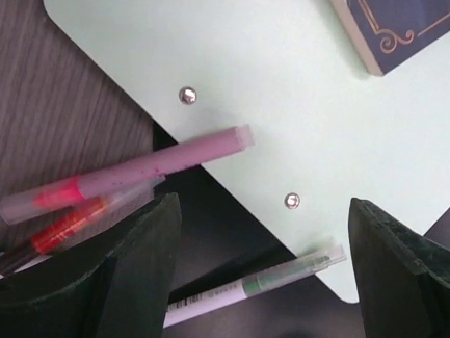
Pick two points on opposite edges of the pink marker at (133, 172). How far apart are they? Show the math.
True size: about 11.9 cm
Endpoints: (0, 213), (252, 136)
Apparent size = sqrt((252 - 0)^2 + (213 - 136)^2) = 264 px
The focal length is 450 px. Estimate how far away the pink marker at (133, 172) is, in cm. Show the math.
Depth = focal length * true size / apparent size = 450 * 11.9 / 264 = 20.3 cm
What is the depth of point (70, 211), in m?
0.215
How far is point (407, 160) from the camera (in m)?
0.239
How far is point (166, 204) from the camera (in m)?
0.133
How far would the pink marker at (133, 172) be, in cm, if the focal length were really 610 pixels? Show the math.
Depth = focal length * true size / apparent size = 610 * 11.9 / 264 = 27.5 cm
